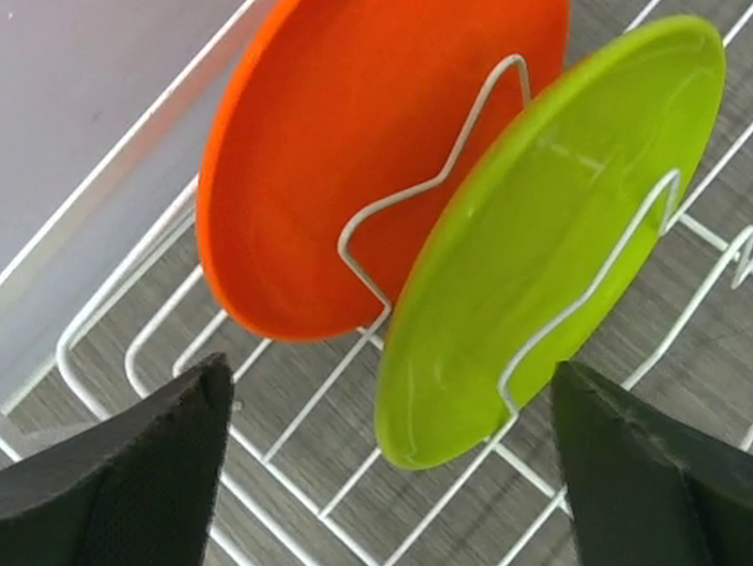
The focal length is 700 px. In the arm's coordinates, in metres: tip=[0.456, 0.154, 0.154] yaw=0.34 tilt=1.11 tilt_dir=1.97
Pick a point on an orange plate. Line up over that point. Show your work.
Orange plate: pixel (350, 93)
Spot straight below the gripper: (409, 385)
Error right in the picture ≈ -0.017 m
Error up in the picture ≈ 0.081 m
Picture right, in the arm's axes = (cos(yaw), sin(yaw)) = (cos(0.34), sin(0.34)) = (0.943, 0.333)
Picture up, in the arm's axes = (-sin(yaw), cos(yaw)) = (-0.333, 0.943)
Move = error right * picture right + error up * picture up = -0.017 * (0.943, 0.333) + 0.081 * (-0.333, 0.943) = (-0.043, 0.071) m
Goal = tip + move = (0.456, 0.154) + (-0.043, 0.071) = (0.413, 0.225) m
Distance to move = sqrt((-0.043)^2 + 0.071^2) = 0.083 m
Lined up to begin with (within 0.02 m)? 0.083 >= 0.02, so no
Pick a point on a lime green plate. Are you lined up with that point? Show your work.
Lime green plate: pixel (620, 116)
Spot straight below the gripper: (409, 385)
Error right in the picture ≈ 0.054 m
Error up in the picture ≈ 0.066 m
Picture right, in the arm's axes = (cos(yaw), sin(yaw)) = (cos(0.34), sin(0.34)) = (0.943, 0.333)
Picture up, in the arm's axes = (-sin(yaw), cos(yaw)) = (-0.333, 0.943)
Move = error right * picture right + error up * picture up = 0.054 * (0.943, 0.333) + 0.066 * (-0.333, 0.943) = (0.029, 0.080) m
Goal = tip + move = (0.456, 0.154) + (0.029, 0.080) = (0.485, 0.234) m
Distance to move = sqrt(0.029^2 + 0.080^2) = 0.085 m
Lined up (within 0.02 m)? 0.085 >= 0.02, so no
